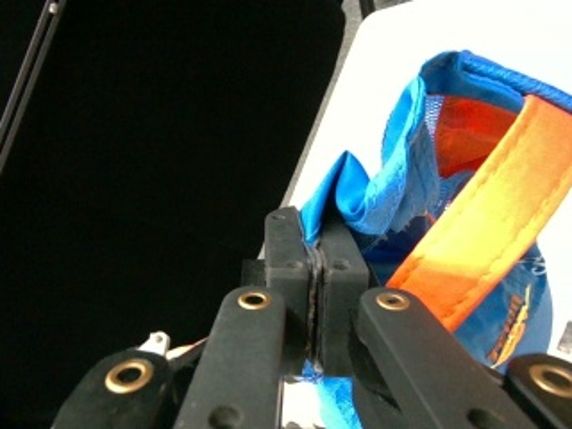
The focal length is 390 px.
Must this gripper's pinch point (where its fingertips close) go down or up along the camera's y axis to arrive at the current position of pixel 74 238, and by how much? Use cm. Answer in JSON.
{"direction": "down", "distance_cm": 6.3}

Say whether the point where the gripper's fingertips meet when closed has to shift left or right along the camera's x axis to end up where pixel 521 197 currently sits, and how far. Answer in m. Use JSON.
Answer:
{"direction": "right", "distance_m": 0.051}

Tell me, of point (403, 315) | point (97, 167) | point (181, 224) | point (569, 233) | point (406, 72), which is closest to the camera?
point (403, 315)

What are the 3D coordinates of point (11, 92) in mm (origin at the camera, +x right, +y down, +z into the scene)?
(-655, -292, 889)

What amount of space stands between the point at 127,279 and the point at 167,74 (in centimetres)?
63.9

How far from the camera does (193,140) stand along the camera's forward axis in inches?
46.27

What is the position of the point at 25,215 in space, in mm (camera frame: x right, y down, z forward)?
(-692, 2, 995)

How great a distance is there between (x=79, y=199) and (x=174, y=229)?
296mm

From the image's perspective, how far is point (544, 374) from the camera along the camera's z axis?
59mm

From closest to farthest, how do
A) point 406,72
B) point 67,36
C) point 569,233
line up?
point 569,233 < point 406,72 < point 67,36

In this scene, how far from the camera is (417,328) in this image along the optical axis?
0.065m

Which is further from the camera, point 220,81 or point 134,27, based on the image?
point 220,81

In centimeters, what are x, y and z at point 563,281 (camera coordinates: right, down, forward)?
(22.0, 5.3, 31.7)

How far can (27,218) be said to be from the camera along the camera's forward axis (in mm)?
1000

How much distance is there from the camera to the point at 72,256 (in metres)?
1.096

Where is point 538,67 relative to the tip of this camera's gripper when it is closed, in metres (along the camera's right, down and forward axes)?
(0.239, -0.148, 0.269)

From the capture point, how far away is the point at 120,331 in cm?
124.8

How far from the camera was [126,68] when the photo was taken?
1019mm

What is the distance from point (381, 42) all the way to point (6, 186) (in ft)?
3.115

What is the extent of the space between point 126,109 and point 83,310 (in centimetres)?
62.1

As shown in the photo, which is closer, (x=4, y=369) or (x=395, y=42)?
(x=395, y=42)

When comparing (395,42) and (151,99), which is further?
(151,99)

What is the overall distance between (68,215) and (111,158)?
199 millimetres

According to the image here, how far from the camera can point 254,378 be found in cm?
5.4

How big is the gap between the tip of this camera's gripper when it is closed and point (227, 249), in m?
1.273

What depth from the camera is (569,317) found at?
1.008 ft

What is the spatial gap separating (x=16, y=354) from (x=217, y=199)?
2.474ft
